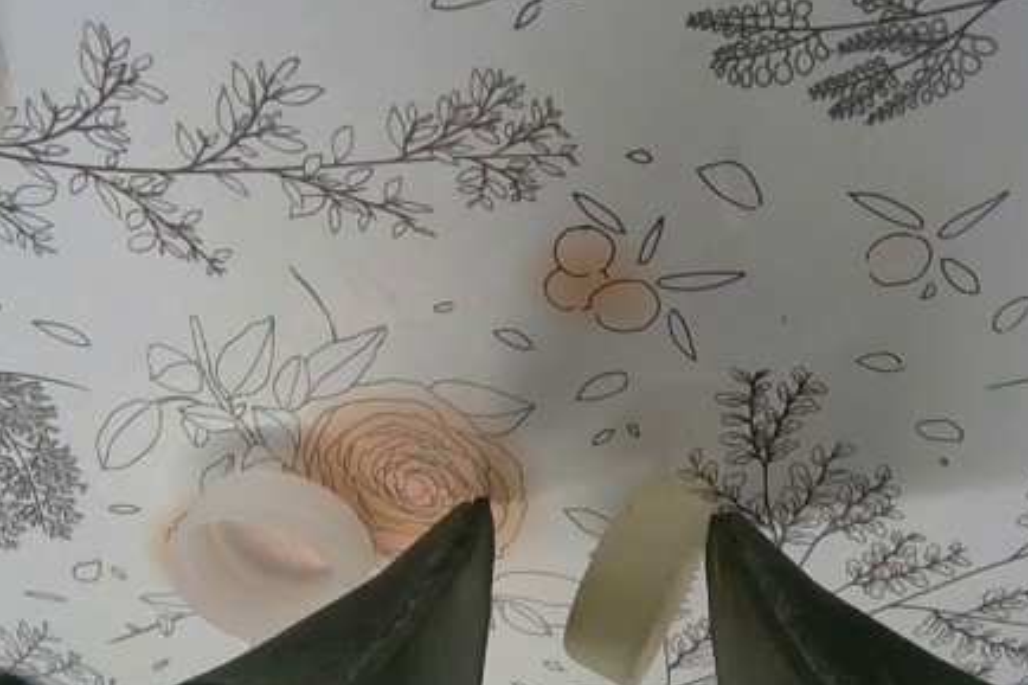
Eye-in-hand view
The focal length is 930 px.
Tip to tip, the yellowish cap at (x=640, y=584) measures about 3.3 cm.
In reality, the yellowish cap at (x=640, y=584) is 1.6 cm wide.
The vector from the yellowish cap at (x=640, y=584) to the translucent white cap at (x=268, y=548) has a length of 7.0 cm.
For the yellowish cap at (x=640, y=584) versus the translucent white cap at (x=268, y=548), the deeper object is the translucent white cap.
